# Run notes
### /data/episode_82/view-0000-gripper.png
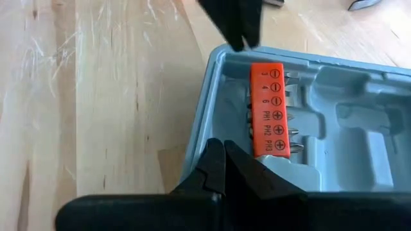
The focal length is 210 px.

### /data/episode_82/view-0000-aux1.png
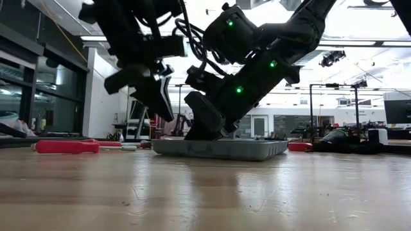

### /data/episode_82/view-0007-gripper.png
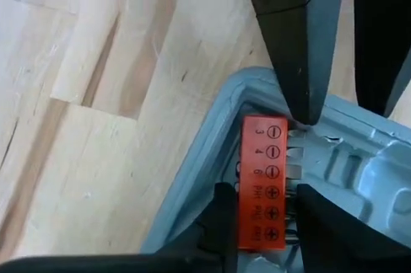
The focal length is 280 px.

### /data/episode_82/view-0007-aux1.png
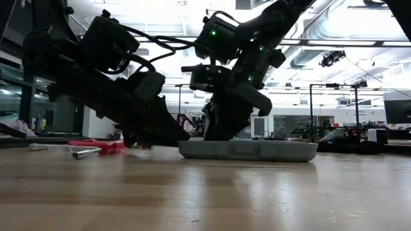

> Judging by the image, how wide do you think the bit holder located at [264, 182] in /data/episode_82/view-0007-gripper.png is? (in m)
To fit around the bit holder located at [264, 182] in /data/episode_82/view-0007-gripper.png, the fingers should spread 0.018 m.
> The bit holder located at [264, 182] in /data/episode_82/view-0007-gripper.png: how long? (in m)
Based on the photo, the length of the bit holder located at [264, 182] in /data/episode_82/view-0007-gripper.png is estimated at 0.051 m.
